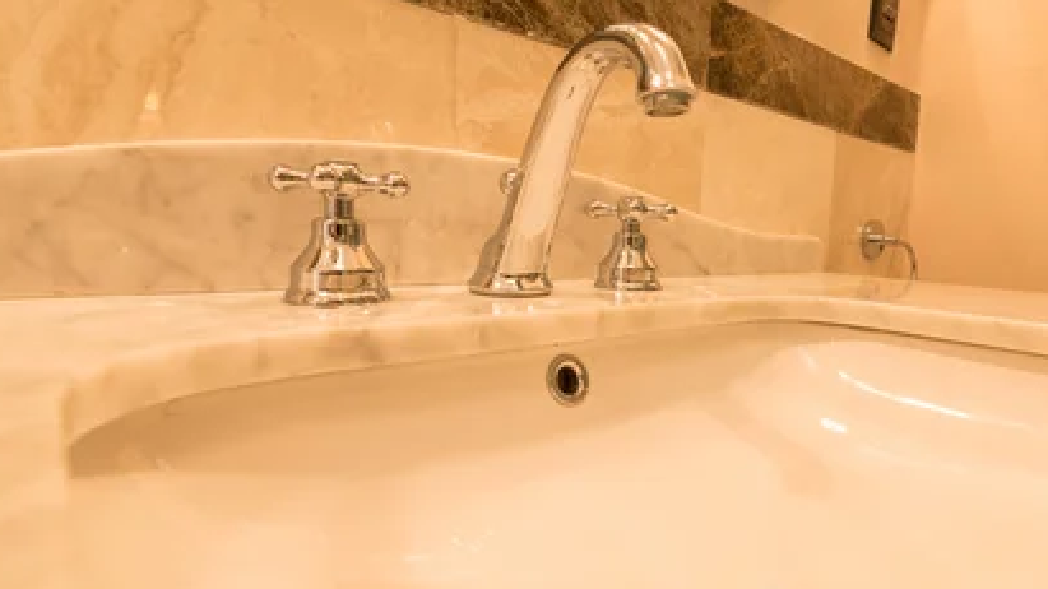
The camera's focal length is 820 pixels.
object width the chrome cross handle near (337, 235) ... 7.2 cm
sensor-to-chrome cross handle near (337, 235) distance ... 41.3 cm
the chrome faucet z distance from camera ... 44.6 cm
